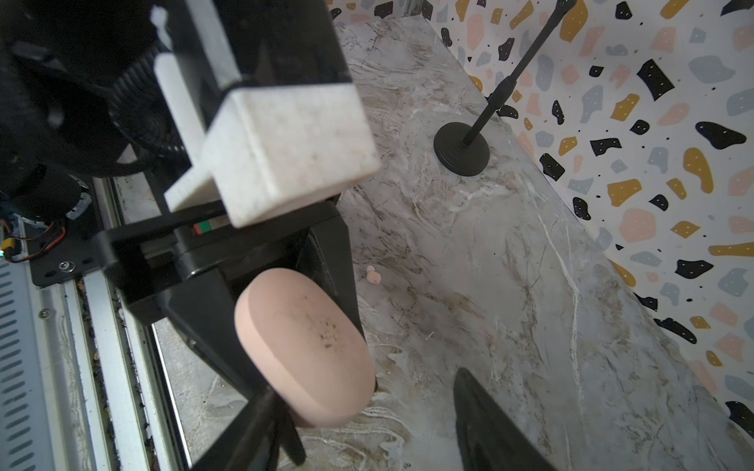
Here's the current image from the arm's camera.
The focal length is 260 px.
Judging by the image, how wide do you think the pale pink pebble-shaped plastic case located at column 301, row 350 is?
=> 3.6 cm
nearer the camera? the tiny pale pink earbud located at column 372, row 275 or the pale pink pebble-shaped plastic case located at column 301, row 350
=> the pale pink pebble-shaped plastic case
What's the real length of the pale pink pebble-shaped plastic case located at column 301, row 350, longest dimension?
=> 5.8 cm
